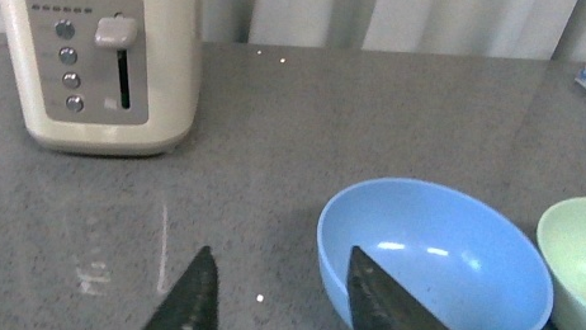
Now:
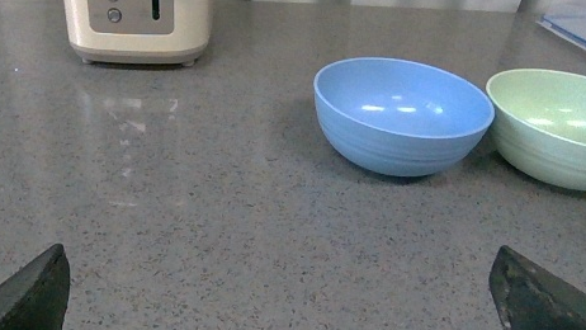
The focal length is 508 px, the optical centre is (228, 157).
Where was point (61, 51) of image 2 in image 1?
[19, 126]
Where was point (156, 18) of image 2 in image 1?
[126, 107]
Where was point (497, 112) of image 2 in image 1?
[556, 290]
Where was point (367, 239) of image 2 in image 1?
out of view
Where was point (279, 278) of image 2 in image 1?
out of view
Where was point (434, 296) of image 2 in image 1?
out of view
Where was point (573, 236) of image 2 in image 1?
out of view
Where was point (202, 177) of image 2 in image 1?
out of view
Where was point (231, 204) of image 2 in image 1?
out of view
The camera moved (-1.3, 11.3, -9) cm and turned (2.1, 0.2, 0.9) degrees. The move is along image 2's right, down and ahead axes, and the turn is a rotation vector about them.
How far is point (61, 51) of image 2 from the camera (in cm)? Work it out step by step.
Match in image 1: (19, 126)
Lens distortion: small
With the camera's turn undone = (19, 126) rotated by (-2.1, -0.2, -0.9) degrees = (17, 148)
Shift in y = 148 - 51 = 97 px
Pixels from centre = 148 - 157 = -9 px
Depth = (focal length * move down - pixels from centre * move ahead) / shift = (508 * 11.3 - (-9) * (-9)) / 97 = (5740.4 - 81) / 97 = 5659.4 / 97 = 58.3 cm
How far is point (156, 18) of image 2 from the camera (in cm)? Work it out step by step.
Match in image 1: (126, 107)
Lens distortion: small
With the camera's turn undone = (126, 107) rotated by (-2.1, -0.2, -0.9) degrees = (124, 127)
Shift in y = 127 - 18 = 109 px
Pixels from centre = 127 - 157 = -30 px
Depth = (focal length * move down - pixels from centre * move ahead) / shift = (508 * 11.3 - (-30) * (-9)) / 109 = (5740.4 - 270) / 109 = 5470.4 / 109 = 50.2 cm
